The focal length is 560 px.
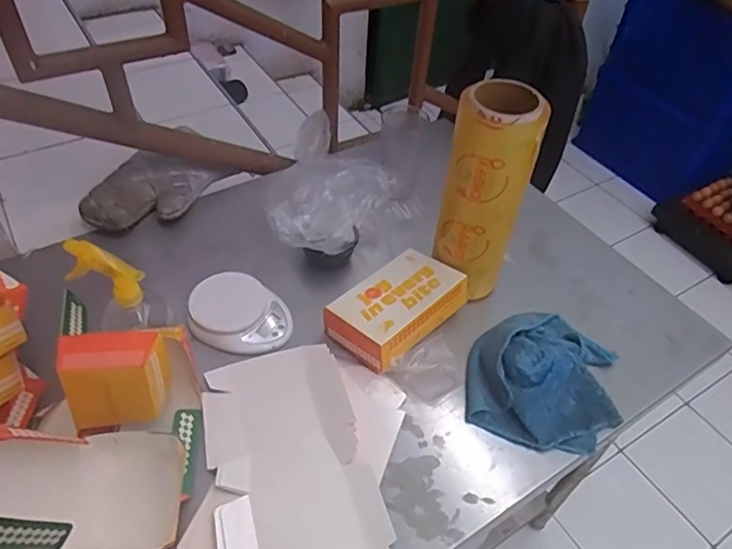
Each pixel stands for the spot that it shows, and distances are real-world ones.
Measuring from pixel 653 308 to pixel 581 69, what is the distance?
63.7cm

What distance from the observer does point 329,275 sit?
89.1 cm

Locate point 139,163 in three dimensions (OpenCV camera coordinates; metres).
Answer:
(-0.390, -0.192, 0.958)

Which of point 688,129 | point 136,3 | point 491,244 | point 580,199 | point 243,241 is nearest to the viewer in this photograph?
point 491,244

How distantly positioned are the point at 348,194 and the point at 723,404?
4.819ft

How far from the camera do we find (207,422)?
682mm

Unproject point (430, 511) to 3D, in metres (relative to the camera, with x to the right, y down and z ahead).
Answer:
(0.074, 0.271, 0.635)

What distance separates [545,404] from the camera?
2.310 ft

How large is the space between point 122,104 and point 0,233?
26.7 cm

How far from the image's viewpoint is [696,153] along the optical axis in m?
2.095

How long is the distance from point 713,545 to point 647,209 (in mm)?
1265

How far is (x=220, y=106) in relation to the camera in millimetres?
1569

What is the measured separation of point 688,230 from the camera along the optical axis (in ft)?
6.784

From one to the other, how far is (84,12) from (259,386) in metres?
1.676

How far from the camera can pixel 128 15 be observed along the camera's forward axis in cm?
187.0

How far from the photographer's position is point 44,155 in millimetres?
1062

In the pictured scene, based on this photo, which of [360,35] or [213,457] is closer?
[213,457]

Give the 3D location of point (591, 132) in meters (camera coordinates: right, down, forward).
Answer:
(0.997, -0.631, 2.464)

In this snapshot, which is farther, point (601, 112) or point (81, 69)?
point (601, 112)

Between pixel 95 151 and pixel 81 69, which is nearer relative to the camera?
pixel 81 69

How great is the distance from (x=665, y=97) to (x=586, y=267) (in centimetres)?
165.2

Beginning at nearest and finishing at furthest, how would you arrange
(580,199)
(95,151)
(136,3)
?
(95,151)
(136,3)
(580,199)

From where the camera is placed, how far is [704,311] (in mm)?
1971
